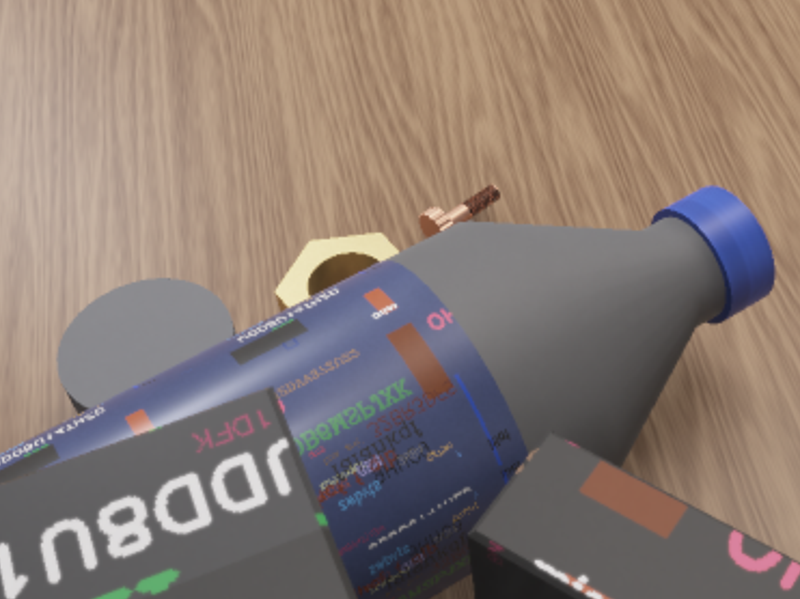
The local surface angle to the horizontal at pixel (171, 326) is 0°.
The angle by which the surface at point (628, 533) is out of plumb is 90°.
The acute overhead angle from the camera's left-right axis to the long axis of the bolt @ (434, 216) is 39°.
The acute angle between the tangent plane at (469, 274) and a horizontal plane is 5°.
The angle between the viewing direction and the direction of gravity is 41°.
